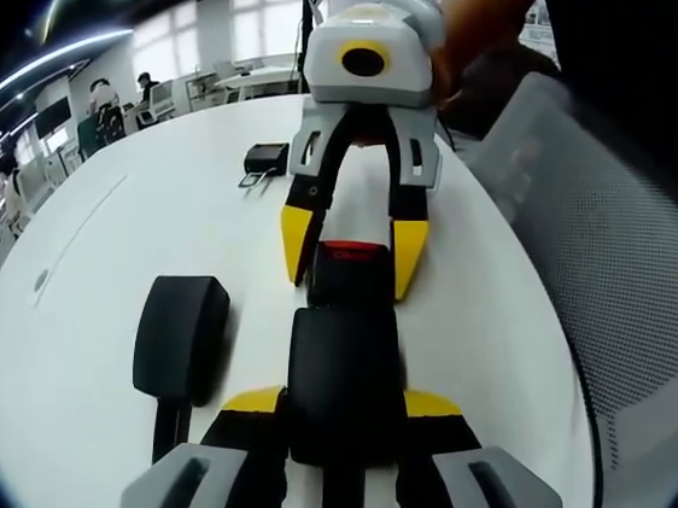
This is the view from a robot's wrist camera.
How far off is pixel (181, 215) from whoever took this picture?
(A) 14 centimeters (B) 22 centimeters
(B)
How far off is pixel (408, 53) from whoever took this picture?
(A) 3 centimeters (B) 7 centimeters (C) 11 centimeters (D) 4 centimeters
(C)
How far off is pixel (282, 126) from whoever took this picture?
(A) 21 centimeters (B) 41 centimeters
(B)
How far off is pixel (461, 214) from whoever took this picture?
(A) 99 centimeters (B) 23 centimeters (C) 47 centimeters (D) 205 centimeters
(B)
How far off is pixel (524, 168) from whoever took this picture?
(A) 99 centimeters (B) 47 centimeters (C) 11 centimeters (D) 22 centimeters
(D)
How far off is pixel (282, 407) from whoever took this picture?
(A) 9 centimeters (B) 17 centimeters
(A)
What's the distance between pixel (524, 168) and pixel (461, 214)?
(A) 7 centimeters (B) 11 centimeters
(B)
